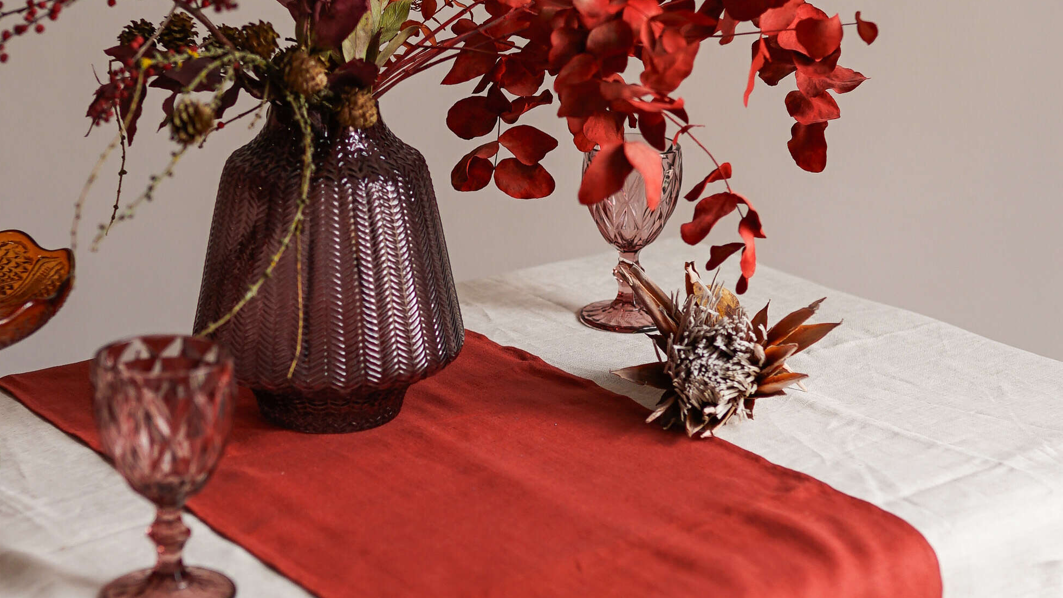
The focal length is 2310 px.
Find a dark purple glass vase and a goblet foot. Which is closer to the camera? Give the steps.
Dark purple glass vase: pixel (330, 274), depth ~ 148.1 cm
Goblet foot: pixel (168, 595), depth ~ 133.4 cm
Depths: 133.4 < 148.1
Answer: goblet foot
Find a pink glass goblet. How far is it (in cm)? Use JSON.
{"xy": [163, 462], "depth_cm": 127.9}
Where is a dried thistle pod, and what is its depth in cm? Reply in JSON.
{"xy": [714, 351], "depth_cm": 156.4}
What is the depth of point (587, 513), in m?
1.440
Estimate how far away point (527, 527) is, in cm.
141.9
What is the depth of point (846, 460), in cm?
152.3
